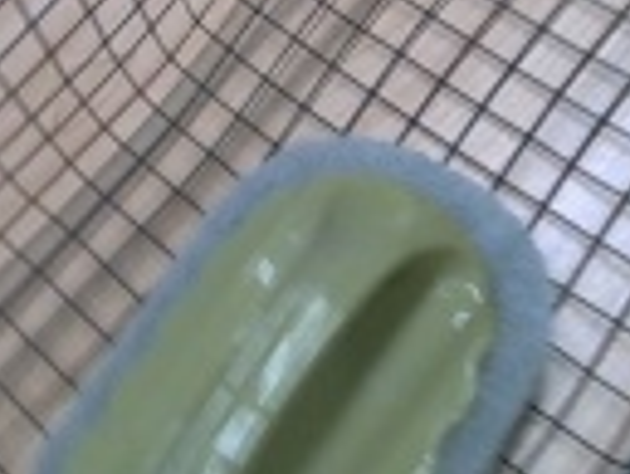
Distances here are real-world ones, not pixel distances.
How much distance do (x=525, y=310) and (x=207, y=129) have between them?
0.304 ft

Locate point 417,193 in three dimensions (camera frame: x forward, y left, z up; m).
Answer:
(0.225, -0.020, 0.009)

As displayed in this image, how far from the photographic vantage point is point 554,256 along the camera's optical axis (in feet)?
0.83

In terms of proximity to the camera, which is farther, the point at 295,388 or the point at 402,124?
the point at 402,124

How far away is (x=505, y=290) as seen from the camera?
227 mm

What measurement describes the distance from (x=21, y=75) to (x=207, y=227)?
0.267 ft

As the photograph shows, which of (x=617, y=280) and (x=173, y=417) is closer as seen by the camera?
(x=173, y=417)

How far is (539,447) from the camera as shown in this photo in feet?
0.78

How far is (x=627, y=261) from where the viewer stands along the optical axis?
0.25 meters

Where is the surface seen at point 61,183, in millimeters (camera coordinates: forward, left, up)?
(271, 67, 14)

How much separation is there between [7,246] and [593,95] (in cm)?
14.9

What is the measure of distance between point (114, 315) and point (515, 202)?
9.9cm

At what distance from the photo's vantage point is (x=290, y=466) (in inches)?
8.03

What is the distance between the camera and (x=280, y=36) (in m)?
0.28

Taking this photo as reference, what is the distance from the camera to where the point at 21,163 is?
0.28 m

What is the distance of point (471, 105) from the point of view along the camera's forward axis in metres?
0.27

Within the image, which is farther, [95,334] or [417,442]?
[95,334]
